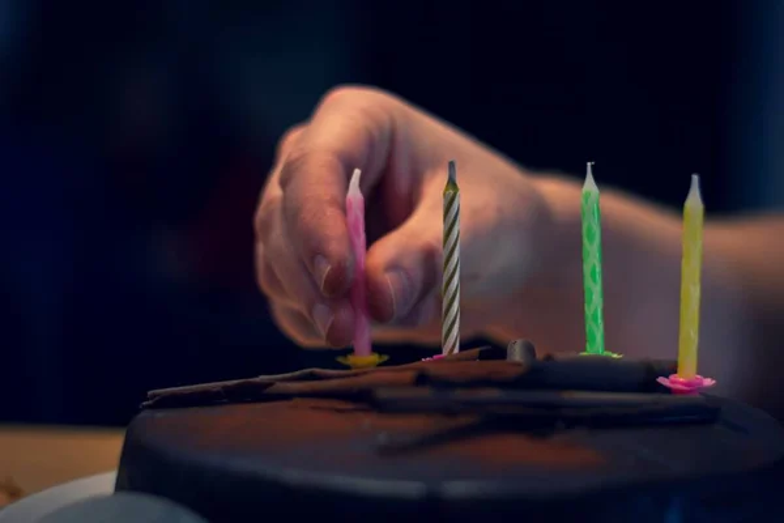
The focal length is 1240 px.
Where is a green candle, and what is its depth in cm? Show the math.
Position in the image: (592, 266)
Endpoints: (589, 162), (595, 353)
Apparent size = √((595 - 589)² + (353 - 162)²) = 191 px
Physical size ≈ 5.8 cm
Depth = focal length · physical size / apparent size = 1240 · 5.8 / 191 = 37.7 cm
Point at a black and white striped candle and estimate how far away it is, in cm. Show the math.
Position in the image: (451, 267)
Endpoints: (450, 353), (452, 161)
Apparent size = √((452 - 450)² + (353 - 161)²) = 192 px
Physical size ≈ 5.7 cm
Depth = focal length · physical size / apparent size = 1240 · 5.7 / 192 = 36.8 cm
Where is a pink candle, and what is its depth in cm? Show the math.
Position in the image: (358, 264)
Endpoints: (354, 169), (362, 354)
Apparent size = √((362 - 354)² + (354 - 169)²) = 185 px
Physical size ≈ 5.7 cm
Depth = focal length · physical size / apparent size = 1240 · 5.7 / 185 = 38.2 cm
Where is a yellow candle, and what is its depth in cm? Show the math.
Position in the image: (691, 279)
Endpoints: (686, 378), (694, 174)
Apparent size = √((694 - 686)² + (378 - 174)²) = 204 px
Physical size ≈ 5.6 cm
Depth = focal length · physical size / apparent size = 1240 · 5.6 / 204 = 34.0 cm
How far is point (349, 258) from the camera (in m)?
0.380
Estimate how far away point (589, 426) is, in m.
0.312
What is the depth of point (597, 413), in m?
0.314
